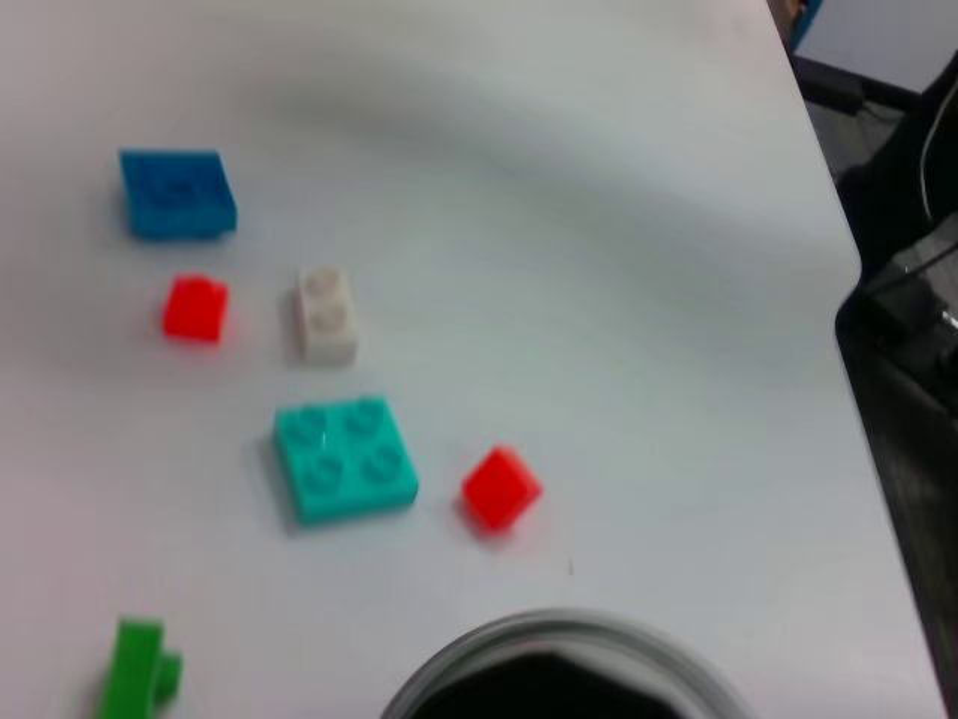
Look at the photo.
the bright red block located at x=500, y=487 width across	2.0 cm
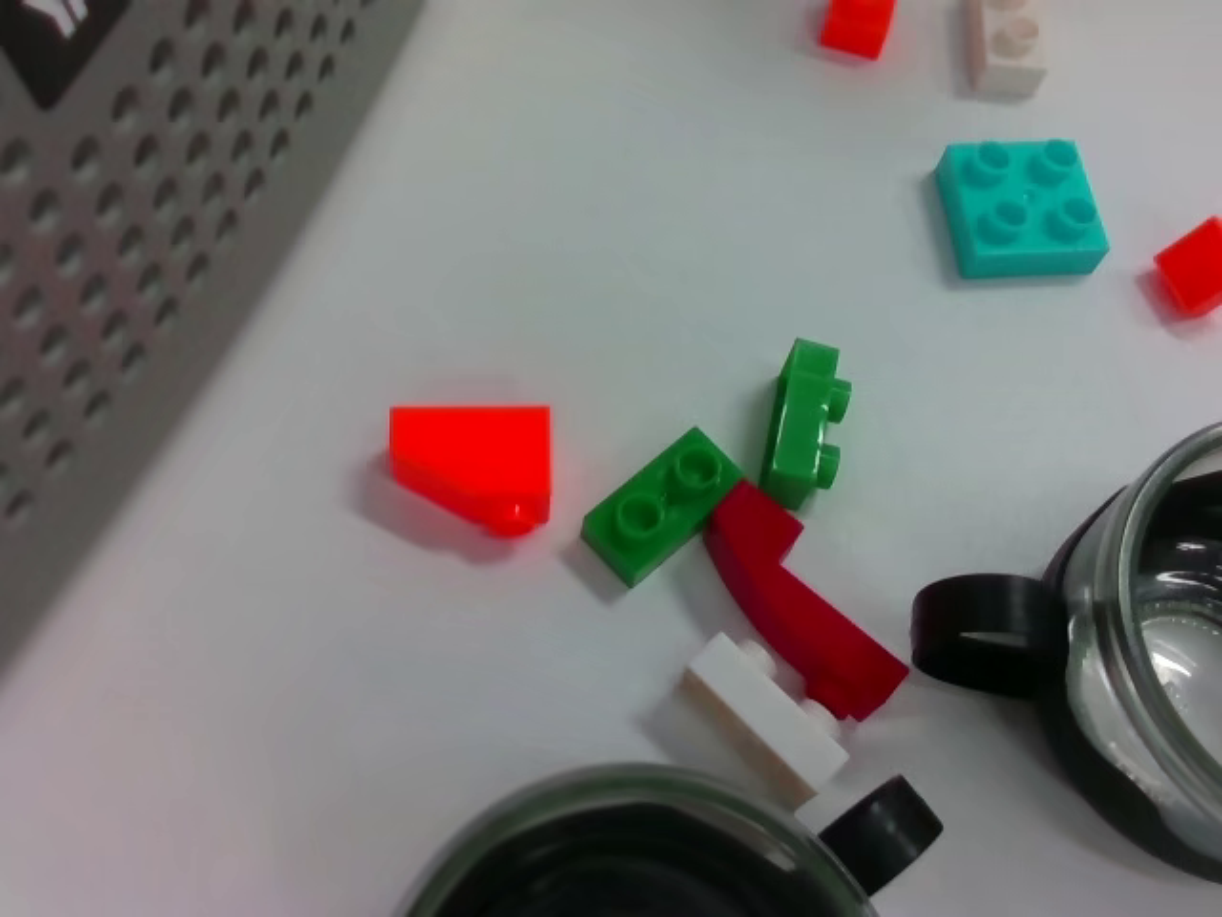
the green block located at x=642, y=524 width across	1.7 cm
